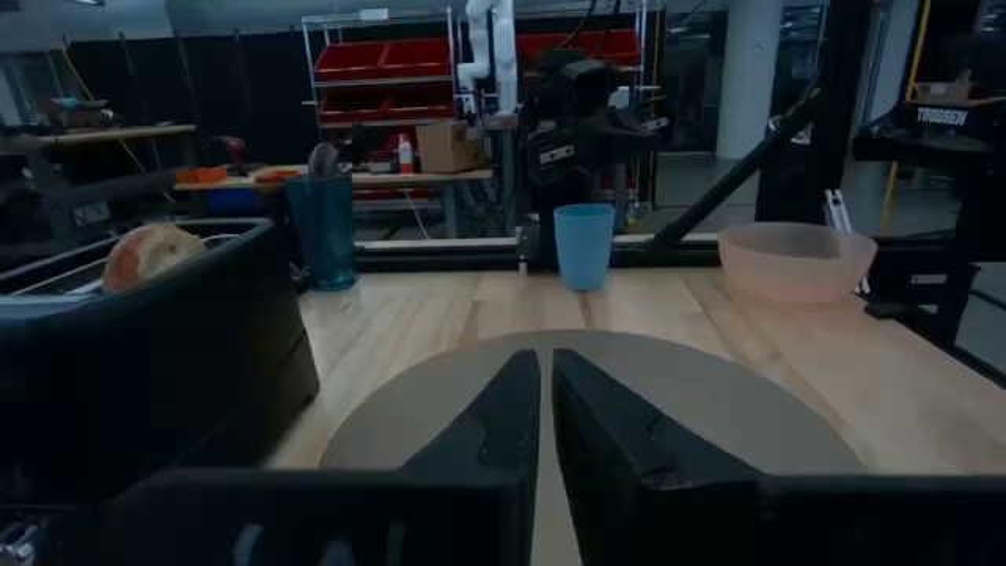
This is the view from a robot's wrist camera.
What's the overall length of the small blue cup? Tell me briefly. Maybe 4.8 inches.
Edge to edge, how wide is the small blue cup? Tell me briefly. 2.8 inches
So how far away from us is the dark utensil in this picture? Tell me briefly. Close to 28.5 inches.
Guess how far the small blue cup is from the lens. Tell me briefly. Maybe 25.6 inches.
